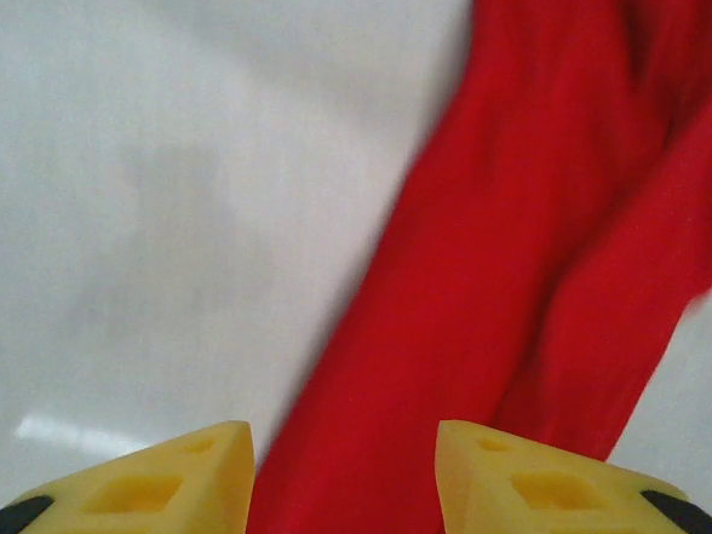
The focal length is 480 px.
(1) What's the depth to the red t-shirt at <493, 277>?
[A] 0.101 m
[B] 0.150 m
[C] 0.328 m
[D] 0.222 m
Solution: [D]
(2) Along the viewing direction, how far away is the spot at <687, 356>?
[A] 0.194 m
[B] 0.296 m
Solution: [B]
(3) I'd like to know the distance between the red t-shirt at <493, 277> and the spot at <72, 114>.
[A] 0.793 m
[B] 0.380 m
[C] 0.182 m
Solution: [C]
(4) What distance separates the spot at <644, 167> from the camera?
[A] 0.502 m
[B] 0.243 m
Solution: [B]
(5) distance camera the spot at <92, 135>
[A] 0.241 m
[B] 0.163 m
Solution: [B]
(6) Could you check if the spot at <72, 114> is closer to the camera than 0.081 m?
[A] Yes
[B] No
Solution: [B]
